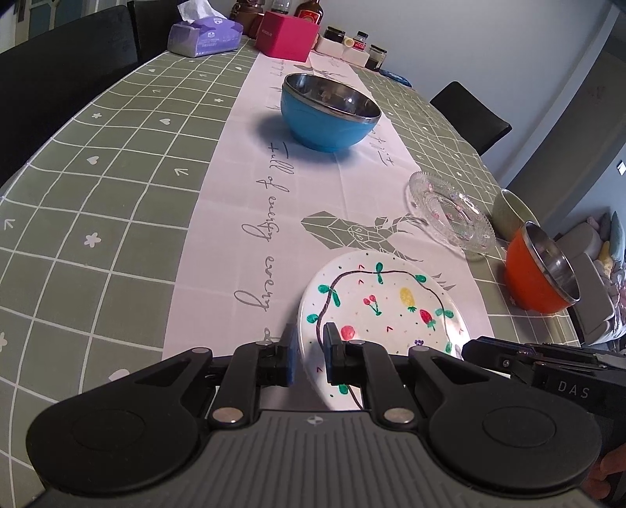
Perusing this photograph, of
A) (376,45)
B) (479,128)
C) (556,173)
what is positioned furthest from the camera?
(556,173)

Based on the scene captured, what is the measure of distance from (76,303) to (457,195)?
488mm

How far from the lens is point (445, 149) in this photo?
1.853ft

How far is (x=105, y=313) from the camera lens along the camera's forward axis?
0.486 feet

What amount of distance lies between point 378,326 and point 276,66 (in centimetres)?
62.3

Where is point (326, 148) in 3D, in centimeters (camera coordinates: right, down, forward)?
(1.6, -13.8, 34.2)

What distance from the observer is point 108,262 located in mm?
168

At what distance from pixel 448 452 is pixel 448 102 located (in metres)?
1.098

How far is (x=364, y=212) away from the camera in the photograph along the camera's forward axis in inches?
11.80

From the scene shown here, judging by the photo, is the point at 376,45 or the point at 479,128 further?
the point at 376,45

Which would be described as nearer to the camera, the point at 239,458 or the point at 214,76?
the point at 239,458

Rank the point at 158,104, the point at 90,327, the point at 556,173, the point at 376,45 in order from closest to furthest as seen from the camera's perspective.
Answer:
the point at 90,327 < the point at 158,104 < the point at 376,45 < the point at 556,173

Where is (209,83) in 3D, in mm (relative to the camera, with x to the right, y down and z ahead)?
(-169, -288, 389)

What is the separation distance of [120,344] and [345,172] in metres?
0.294

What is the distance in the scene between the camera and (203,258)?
20.0cm

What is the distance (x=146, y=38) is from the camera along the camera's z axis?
41.4 cm

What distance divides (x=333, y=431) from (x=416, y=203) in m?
0.338

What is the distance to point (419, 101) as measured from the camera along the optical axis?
81.6 centimetres

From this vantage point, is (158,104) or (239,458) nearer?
(239,458)

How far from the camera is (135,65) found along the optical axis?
0.392 m

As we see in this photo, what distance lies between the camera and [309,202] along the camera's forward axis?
0.279 m

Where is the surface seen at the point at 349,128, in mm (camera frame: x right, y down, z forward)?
(40, -148, 302)

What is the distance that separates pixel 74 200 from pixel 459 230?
1.424 ft
